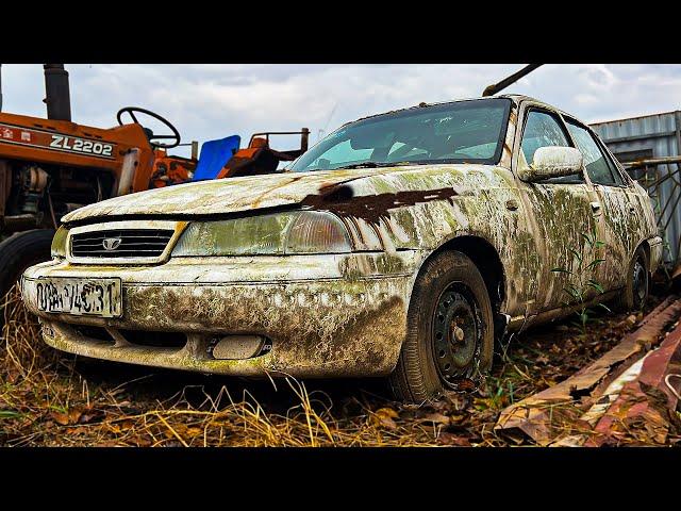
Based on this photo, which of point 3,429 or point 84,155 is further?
point 84,155

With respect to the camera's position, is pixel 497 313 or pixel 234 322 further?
pixel 497 313

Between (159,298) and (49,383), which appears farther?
(49,383)

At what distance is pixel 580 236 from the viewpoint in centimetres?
352

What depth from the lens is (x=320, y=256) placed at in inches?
84.0

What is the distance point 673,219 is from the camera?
7.79 meters

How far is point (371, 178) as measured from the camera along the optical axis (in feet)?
7.69

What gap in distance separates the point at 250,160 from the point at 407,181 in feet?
11.1

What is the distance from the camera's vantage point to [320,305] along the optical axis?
6.86 feet

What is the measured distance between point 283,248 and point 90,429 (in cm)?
103

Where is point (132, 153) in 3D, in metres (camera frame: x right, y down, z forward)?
(-1.75, -0.85, 5.01)

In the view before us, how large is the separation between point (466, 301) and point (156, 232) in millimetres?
1346

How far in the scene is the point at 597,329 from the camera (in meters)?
3.92

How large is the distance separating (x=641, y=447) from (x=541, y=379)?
3.53 ft

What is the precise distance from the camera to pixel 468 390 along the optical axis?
2.53 metres

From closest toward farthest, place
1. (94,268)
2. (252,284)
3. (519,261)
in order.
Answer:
(252,284) → (94,268) → (519,261)

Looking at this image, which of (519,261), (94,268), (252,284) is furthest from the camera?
(519,261)

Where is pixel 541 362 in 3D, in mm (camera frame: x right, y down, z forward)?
(1060, 565, 3150)

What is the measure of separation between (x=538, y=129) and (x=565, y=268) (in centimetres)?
89

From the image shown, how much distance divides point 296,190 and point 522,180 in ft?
4.71

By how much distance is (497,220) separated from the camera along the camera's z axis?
2.79 meters

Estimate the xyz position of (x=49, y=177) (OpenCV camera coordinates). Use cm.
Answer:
(-223, -60, 457)

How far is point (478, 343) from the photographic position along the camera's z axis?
2678 mm
